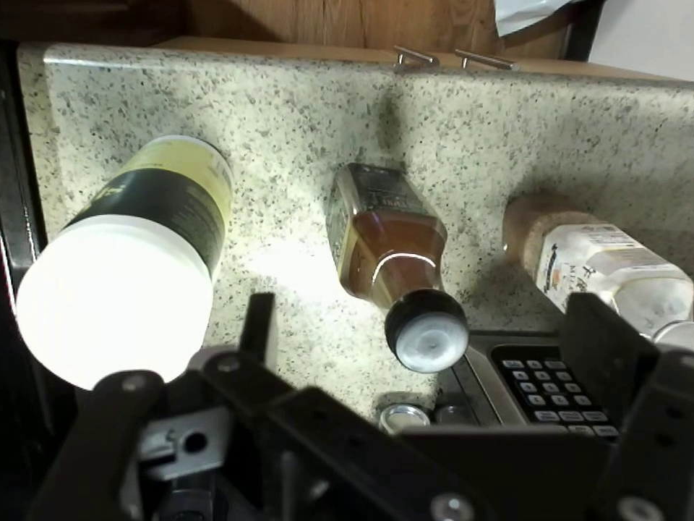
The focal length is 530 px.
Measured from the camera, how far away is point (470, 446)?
94 millimetres

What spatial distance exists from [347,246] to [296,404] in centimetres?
25.0

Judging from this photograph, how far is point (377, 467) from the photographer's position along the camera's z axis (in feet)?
0.26

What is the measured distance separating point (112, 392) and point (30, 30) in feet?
1.29

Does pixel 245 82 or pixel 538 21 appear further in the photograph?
pixel 538 21

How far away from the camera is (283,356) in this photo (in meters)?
0.51

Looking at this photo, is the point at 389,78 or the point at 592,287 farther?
the point at 389,78

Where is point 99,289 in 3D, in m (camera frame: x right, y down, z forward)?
(-0.110, 0.013, 0.230)

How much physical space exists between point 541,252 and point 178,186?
268mm

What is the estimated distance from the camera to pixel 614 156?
0.47m

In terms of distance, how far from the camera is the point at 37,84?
382 millimetres

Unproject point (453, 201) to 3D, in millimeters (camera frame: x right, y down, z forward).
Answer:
(92, -51, 466)

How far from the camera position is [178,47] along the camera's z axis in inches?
16.10

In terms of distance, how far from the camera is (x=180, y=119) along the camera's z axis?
40.6cm

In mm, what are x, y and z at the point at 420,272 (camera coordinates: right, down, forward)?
(40, 7, 295)

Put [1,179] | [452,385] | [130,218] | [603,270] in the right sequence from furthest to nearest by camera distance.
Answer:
[452,385] > [1,179] > [603,270] > [130,218]

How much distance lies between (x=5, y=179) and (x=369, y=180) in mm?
263

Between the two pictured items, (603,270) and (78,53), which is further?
(78,53)

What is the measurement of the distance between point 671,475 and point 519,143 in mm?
406

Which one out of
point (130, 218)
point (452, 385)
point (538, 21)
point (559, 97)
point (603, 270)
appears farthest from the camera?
point (538, 21)

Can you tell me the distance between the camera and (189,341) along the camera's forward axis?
254 mm

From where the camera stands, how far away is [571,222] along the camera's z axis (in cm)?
40.7

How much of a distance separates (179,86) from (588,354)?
13.79 inches
